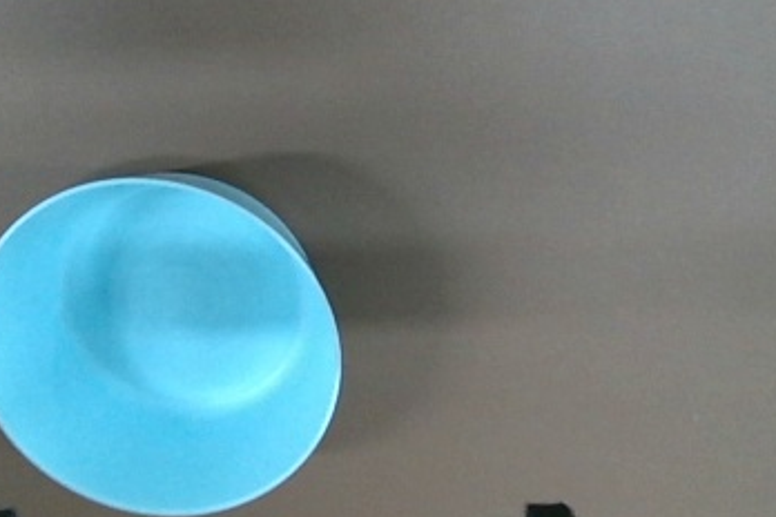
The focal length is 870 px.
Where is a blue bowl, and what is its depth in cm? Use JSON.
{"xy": [154, 339], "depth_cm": 32.0}
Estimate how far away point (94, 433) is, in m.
0.308
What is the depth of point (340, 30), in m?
0.279
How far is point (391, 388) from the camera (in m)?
0.319
